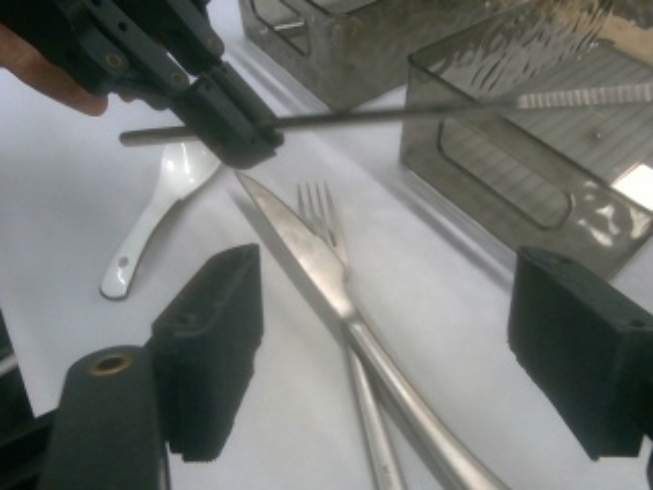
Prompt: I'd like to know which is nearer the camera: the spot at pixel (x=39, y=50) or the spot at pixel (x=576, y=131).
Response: the spot at pixel (x=39, y=50)

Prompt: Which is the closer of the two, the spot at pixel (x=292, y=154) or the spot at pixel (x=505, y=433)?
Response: the spot at pixel (x=505, y=433)

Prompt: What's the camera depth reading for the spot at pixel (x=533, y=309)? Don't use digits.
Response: ninety millimetres

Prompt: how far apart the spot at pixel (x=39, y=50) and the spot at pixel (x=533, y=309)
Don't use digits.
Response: one hundred seventy-three millimetres

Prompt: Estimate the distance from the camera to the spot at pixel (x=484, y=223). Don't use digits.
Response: two hundred sixty millimetres

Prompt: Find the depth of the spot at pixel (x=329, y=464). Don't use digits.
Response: one hundred ninety-four millimetres

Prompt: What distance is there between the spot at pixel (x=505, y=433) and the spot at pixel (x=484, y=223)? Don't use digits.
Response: one hundred eighteen millimetres

